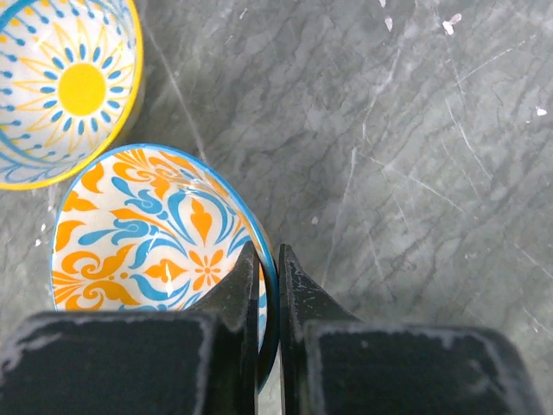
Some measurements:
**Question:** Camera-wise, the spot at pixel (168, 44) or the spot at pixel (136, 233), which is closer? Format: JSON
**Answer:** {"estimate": "spot at pixel (136, 233)"}

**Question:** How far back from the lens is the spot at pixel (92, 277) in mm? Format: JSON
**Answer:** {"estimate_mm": 165}

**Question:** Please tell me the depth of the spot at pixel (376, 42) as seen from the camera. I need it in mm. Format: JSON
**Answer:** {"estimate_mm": 189}

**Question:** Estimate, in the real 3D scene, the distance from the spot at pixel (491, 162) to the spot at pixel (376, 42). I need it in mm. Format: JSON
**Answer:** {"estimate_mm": 92}

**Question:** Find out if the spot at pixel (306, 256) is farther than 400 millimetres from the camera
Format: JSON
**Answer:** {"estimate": false}

